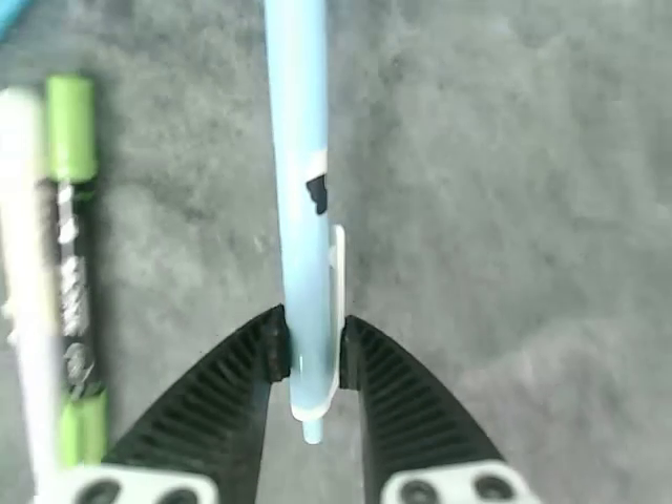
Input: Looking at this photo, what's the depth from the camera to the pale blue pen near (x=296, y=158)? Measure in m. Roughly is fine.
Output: 0.10 metres from the camera.
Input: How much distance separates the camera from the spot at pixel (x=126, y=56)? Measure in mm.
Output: I'd say 120 millimetres.
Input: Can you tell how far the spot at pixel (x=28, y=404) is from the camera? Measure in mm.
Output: Depth: 152 millimetres.
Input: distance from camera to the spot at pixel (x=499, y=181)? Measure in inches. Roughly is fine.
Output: Roughly 5 inches.
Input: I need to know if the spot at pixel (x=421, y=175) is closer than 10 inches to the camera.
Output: yes
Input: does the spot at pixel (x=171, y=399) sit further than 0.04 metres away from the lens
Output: yes
